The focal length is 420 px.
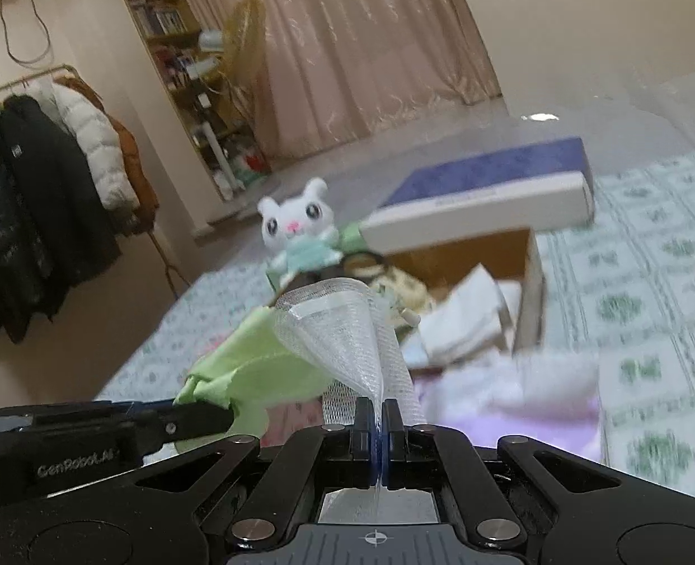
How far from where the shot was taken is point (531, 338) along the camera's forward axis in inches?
13.17

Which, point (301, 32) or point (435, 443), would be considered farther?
point (301, 32)

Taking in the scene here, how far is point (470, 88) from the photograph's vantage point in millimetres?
1830

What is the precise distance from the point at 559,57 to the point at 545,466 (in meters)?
1.39

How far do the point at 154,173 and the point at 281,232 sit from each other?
54.43 inches

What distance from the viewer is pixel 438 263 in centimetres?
50.2

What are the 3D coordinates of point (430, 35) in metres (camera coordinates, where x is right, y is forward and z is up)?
(0.385, 1.772, 1.220)

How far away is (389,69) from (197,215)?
1.21 metres

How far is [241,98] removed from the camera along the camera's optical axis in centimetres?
222.3

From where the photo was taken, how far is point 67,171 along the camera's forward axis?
1024mm

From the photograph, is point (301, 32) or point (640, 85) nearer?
point (640, 85)

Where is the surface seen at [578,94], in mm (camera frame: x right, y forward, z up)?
(730, 1105, 621)

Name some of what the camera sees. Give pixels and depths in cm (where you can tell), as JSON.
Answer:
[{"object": "purple tissue pack", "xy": [516, 403], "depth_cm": 21.8}, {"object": "white mesh bag", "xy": [343, 336]}]

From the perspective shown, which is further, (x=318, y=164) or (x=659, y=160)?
(x=318, y=164)

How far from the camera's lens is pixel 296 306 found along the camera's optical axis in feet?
0.61

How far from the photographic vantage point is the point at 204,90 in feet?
5.62

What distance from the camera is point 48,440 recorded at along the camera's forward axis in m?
0.11

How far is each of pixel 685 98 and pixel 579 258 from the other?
853 mm
